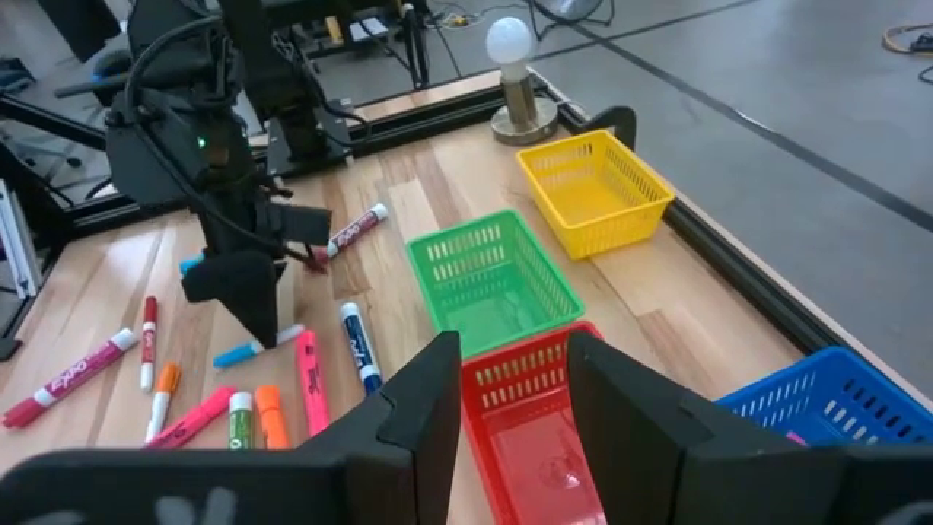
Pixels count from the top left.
Prompt: If the image centre were the origin and the x-axis pointed right, would the pink highlighter at pixel [306, 347]'s x value be positive or negative?
Options: positive | negative
Response: negative

Prompt: Left or right: which direction should I push the orange-capped white marker at pixel [169, 376] to close its gap with the photo's centre line?
Options: right | left
Response: right

